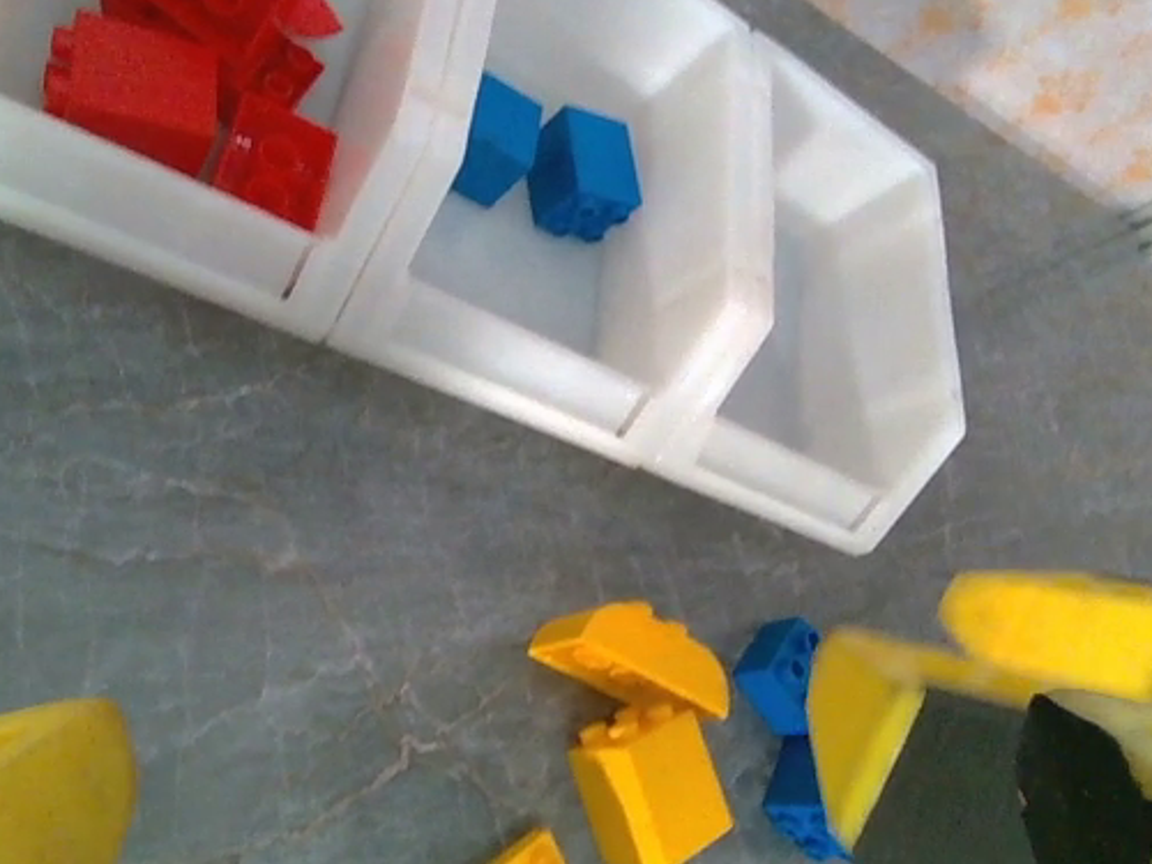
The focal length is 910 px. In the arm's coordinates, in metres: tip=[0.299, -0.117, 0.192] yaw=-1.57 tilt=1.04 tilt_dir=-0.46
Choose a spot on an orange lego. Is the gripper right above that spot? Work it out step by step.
Orange lego: at (623, 650)
Going straight down, the gripper lands at: (143, 788)
Offset right in the picture ≈ 0.129 m
Offset up in the picture ≈ 0.042 m
Picture right, in the arm's axes = (cos(yaw), sin(yaw)) = (cos(-1.57), sin(-1.57)) = (0.001, -1.000)
Picture up, in the arm's axes = (-sin(yaw), cos(yaw)) = (1.000, 0.001)
Move = offset right * picture right + offset up * picture up = 0.129 * (0.001, -1.000) + 0.042 * (1.000, 0.001) = (0.042, -0.129) m
Target = tip + move = (0.299, -0.117) + (0.042, -0.129) = (0.341, -0.246) m
Distance to move = sqrt(0.042^2 + (-0.129)^2) = 0.136 m
Lined up (within 0.02 m)? 0.136 >= 0.02, so no
